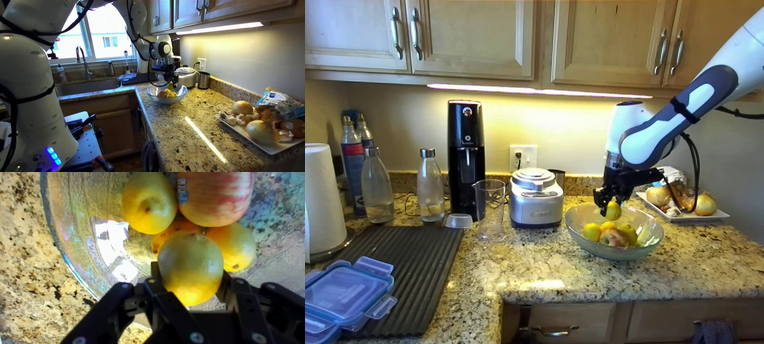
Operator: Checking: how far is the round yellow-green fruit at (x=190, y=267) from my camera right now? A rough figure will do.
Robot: Around 13 cm
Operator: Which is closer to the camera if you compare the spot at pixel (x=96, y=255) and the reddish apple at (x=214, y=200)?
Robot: The reddish apple at (x=214, y=200)
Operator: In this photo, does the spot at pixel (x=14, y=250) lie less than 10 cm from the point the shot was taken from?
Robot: No
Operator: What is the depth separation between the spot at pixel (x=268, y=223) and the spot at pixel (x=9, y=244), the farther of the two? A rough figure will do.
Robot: Around 6 cm
